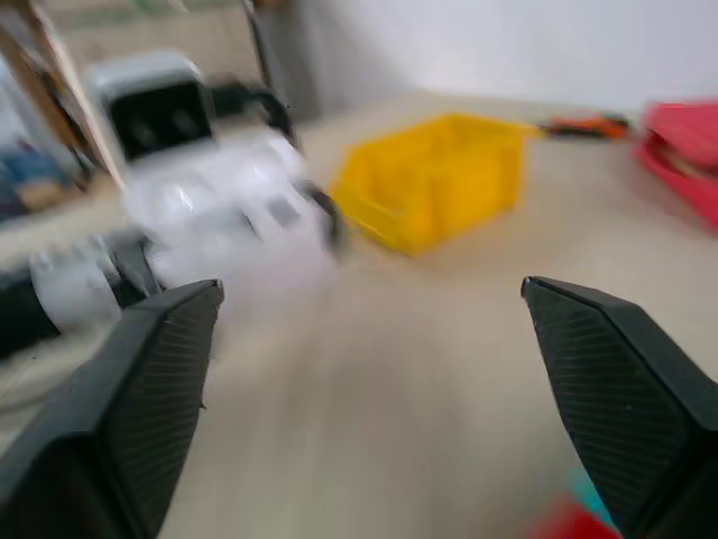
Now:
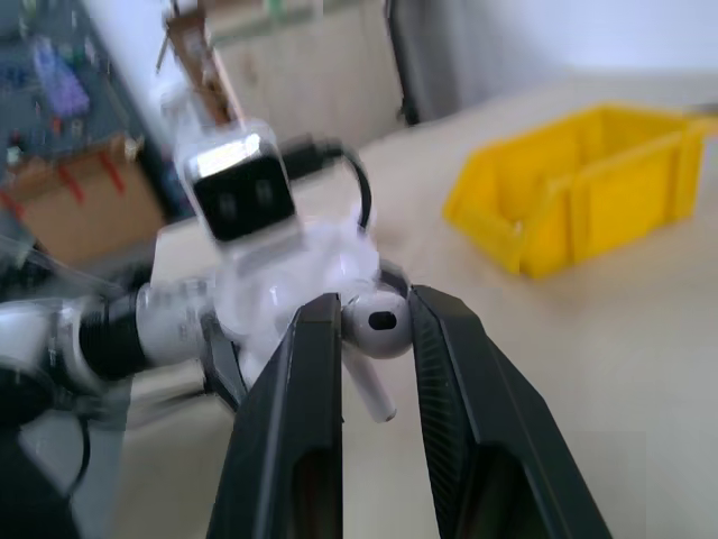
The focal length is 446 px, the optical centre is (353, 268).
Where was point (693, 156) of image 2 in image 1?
[521, 154]
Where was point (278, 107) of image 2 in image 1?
hidden
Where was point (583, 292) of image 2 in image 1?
[451, 263]
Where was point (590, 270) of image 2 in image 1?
[454, 245]
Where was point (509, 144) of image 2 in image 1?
[381, 141]
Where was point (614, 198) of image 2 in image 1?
[468, 185]
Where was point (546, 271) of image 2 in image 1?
[420, 248]
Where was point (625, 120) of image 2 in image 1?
[469, 126]
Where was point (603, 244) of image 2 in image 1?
[461, 224]
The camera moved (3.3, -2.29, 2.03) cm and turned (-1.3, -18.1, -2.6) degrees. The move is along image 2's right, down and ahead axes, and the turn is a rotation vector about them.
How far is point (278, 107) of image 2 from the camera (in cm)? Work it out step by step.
In image 1: hidden, so can't triangulate
Depth ~ 97.9 cm
